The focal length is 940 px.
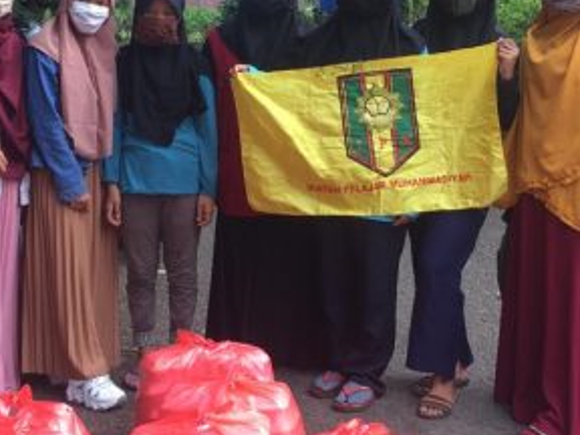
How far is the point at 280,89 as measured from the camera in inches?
143

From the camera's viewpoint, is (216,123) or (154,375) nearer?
(154,375)

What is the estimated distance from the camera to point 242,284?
4035mm

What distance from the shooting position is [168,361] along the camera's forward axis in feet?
9.79

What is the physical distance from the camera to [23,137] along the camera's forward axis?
3.37 metres

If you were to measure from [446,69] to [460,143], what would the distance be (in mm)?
279

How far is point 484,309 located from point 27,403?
3.10 metres

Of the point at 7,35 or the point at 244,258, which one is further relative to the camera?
the point at 244,258

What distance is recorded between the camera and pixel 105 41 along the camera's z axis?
3500mm

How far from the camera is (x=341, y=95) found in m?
3.57

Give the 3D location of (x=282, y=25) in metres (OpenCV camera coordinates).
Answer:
(-0.03, -0.78, 3.77)

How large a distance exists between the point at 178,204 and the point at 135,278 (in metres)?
0.38

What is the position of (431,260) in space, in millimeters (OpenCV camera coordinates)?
(528, 158, 3606)

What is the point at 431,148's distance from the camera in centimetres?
353

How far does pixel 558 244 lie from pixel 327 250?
33.6 inches

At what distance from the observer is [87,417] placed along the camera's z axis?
3.52m

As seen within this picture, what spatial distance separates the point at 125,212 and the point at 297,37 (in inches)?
38.5

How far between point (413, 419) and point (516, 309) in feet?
1.84

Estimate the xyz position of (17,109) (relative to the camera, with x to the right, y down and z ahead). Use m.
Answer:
(-0.99, -0.39, 3.34)

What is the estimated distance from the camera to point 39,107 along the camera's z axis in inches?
131
